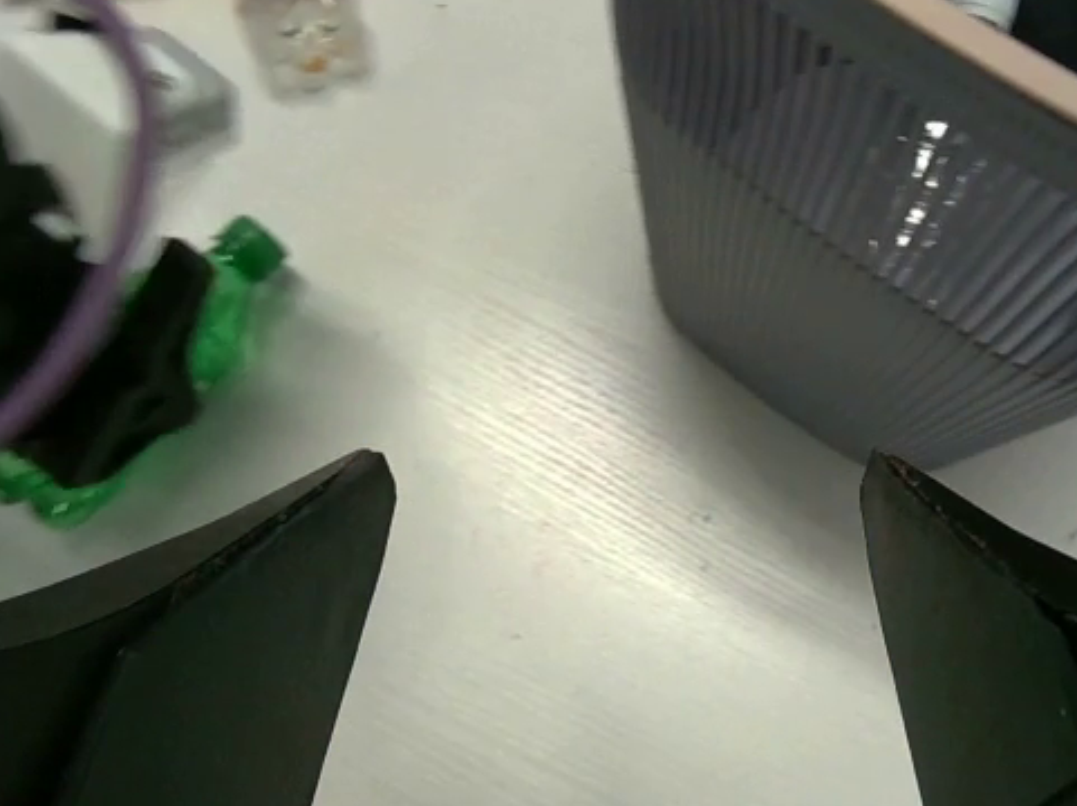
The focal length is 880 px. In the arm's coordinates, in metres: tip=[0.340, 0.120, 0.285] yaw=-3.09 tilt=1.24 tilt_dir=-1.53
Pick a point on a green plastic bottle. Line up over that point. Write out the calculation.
Green plastic bottle: at (247, 256)
Where the gripper would land: (639, 616)
Offset right in the picture ≈ -0.190 m
Offset up in the picture ≈ 0.162 m
Picture right, in the arm's axes = (cos(yaw), sin(yaw)) = (cos(-3.09), sin(-3.09)) = (-0.999, -0.052)
Picture up, in the arm's axes = (-sin(yaw), cos(yaw)) = (0.052, -0.999)
Move = offset right × picture right + offset up × picture up = -0.190 × (-0.999, -0.052) + 0.162 × (0.052, -0.999) = (0.198, -0.152) m
Target = tip + move = (0.340, 0.120) + (0.198, -0.152) = (0.538, -0.032) m
Length of the move = √(0.198² + (-0.152)²) = 0.250 m
Lined up before the move (within 0.02 m)? 0.250 ≥ 0.02, so no
